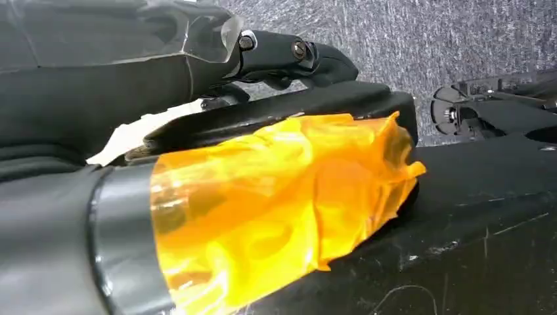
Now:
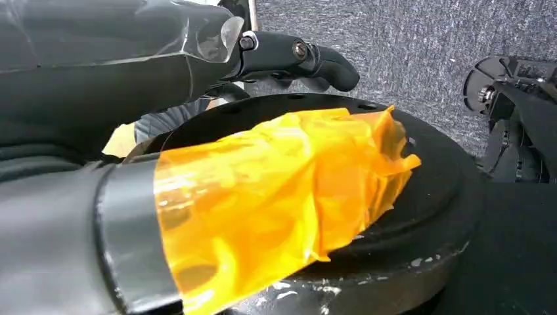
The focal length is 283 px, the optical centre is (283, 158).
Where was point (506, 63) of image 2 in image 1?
[457, 88]
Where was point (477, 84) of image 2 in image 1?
[441, 110]
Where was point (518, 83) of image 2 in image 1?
[474, 99]
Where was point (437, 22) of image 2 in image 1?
[391, 71]
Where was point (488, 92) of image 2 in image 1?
[451, 113]
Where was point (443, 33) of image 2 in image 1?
[398, 78]
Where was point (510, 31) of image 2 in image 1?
[450, 64]
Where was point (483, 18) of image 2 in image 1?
[426, 59]
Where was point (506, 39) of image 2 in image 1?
[450, 70]
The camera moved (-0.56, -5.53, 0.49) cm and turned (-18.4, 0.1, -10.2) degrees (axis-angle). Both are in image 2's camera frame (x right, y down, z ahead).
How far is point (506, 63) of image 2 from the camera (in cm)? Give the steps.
Match in image 1: (457, 88)
Lens distortion: small
Without the rotation = (457, 88) rotated by (18.4, -0.1, 10.2) degrees = (498, 19)
Disparity in y = 19 - 63 = -44 px
Pixels from centre = 19 - 158 = -139 px
Depth = (focal length * move down - pixels from centre * move ahead) / disparity = (283 * (-5.53) - (-139) * 0.49) / (-44) = (-1564.99 - (-68.11)) / (-44) = -1496.88 / (-44) = 34.0 cm
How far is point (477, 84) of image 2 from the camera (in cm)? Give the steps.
Match in image 1: (441, 110)
Lens distortion: small
Without the rotation = (441, 110) rotated by (18.4, -0.1, 10.2) degrees = (471, 42)
Disparity in y = 42 - 84 = -42 px
Pixels from centre = 42 - 158 = -116 px
Depth = (focal length * move down - pixels from centre * move ahead) / disparity = (283 * (-5.53) - (-116) * 0.49) / (-42) = (-1564.99 - (-56.84)) / (-42) = -1508.15 / (-42) = 35.9 cm
